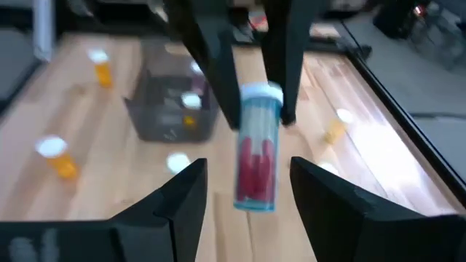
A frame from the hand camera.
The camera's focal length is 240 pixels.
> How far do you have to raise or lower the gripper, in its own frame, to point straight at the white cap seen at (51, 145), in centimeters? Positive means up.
-6.0
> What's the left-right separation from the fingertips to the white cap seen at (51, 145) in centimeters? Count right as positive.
-22.4
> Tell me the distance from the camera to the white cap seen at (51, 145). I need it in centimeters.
27.6
